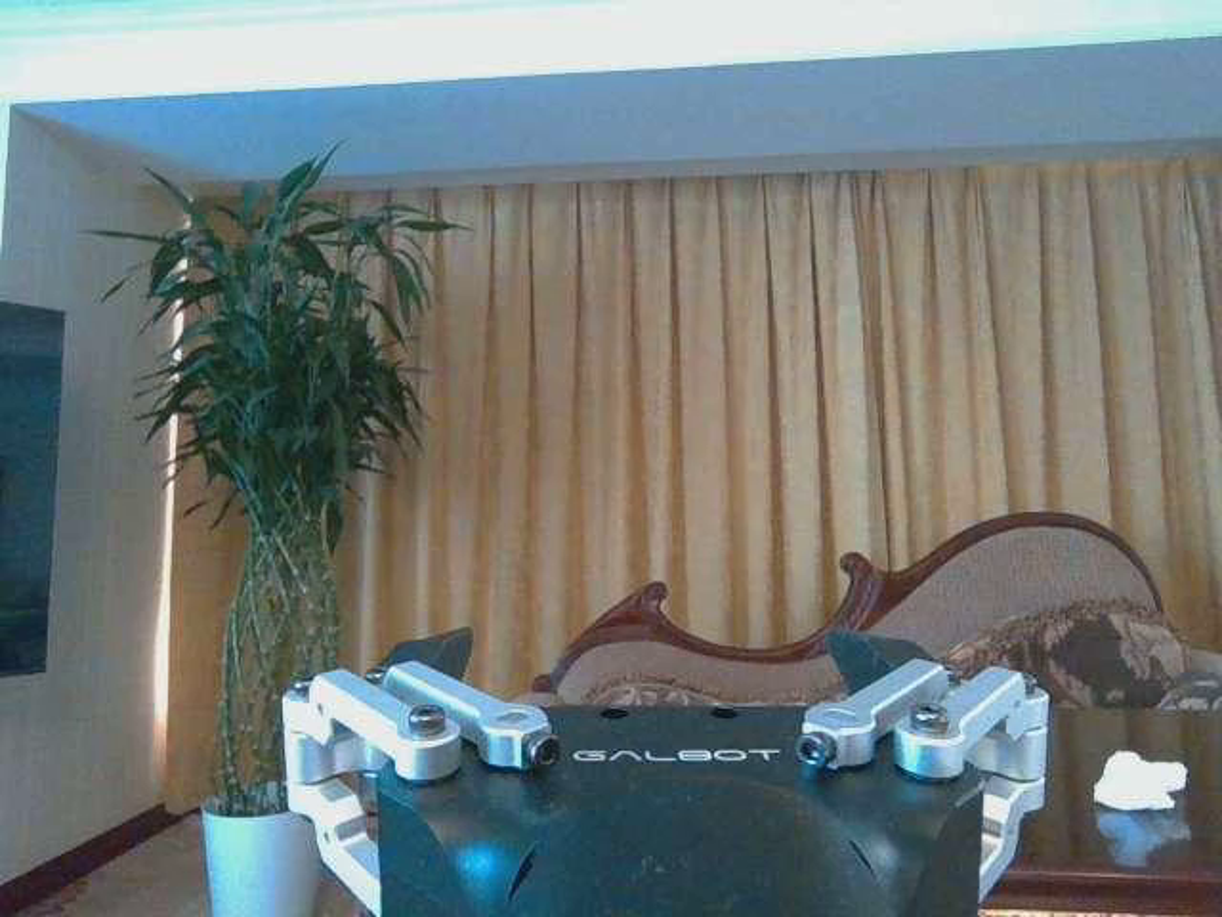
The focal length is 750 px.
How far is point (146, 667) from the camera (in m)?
2.599
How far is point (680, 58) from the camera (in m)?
2.001
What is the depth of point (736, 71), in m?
2.030
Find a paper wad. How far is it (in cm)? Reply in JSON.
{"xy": [1140, 778], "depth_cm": 57.4}
